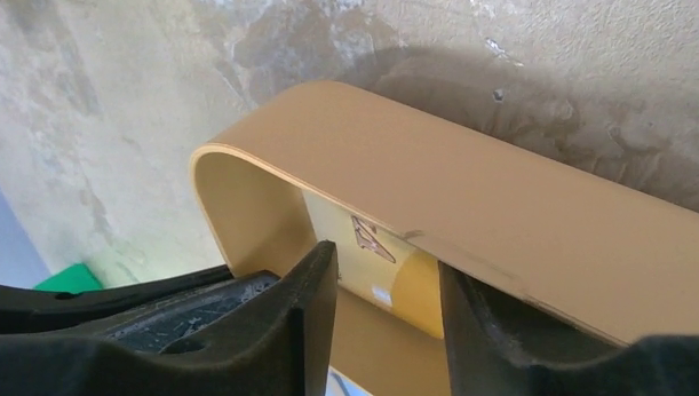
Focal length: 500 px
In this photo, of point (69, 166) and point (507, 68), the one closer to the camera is point (507, 68).
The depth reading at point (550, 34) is 12 cm.
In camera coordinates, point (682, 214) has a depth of 10 cm.
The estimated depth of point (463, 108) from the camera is 14 cm.
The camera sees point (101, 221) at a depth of 42 cm.
